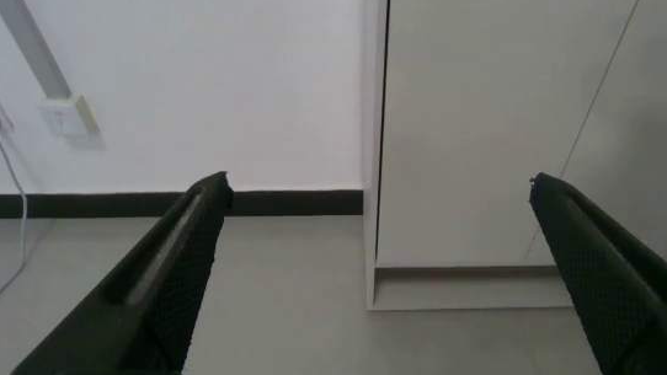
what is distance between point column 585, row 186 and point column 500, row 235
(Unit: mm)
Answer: roughly 141 mm
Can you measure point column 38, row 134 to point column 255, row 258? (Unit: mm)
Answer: roughly 502 mm
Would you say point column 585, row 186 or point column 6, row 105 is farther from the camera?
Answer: point column 6, row 105
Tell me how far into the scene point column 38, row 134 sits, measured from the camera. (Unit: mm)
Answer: roughly 829 mm
